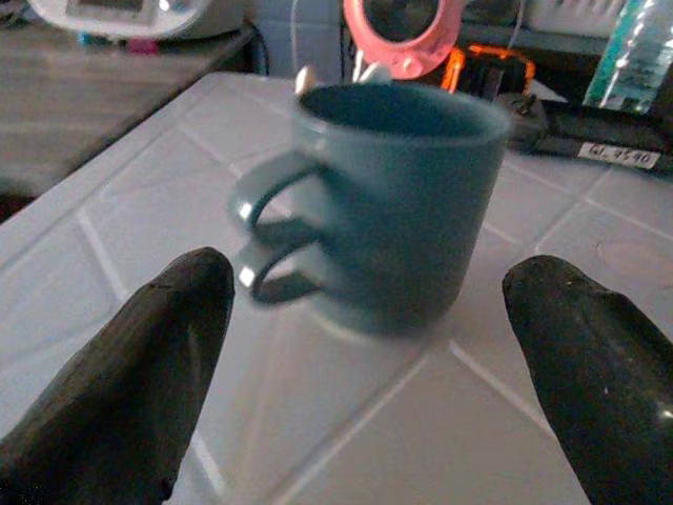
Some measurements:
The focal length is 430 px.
I need the depth offset of the spot at <113, 173> relative to the spot at <168, 243>, please.
~6.6 centimeters

I need the depth offset of the spot at <439, 21> relative to the spot at <545, 172>, please.
~10.0 centimeters

I need the depth offset of the spot at <189, 95> relative to the spot at <203, 189>, please.
~18.1 centimeters

What's the depth of the spot at <172, 132> in this frame?
~36.2 centimeters

Estimate the true distance between the spot at <168, 243> and the spot at <545, 172>.
~29.8 centimeters

